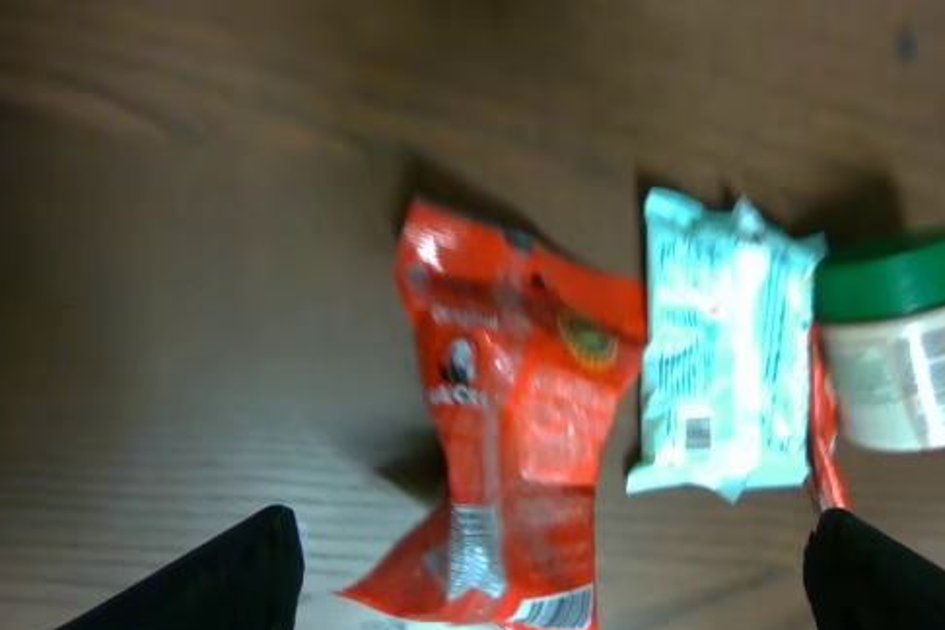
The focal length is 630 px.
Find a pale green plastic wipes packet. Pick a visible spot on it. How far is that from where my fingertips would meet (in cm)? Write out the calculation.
Where the fingertips would meet: pixel (542, 543), depth ~ 9.5 cm
Pale green plastic wipes packet: pixel (724, 385), depth ~ 26.5 cm
Ahead = object depth - fingertip depth = 26.5 - 9.5 = 17.0 cm
Right of the fingertips ~ 7.5 cm
Down from the fingertips ~ -0.6 cm
Straight-line distance = sqrt(ahead**2 + right**2 + down**2) = sqrt(17.0**2 + 7.5**2 + (-0.6)**2) = 18.6 cm
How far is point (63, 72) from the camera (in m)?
0.22
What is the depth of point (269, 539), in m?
0.09
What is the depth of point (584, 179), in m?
0.27
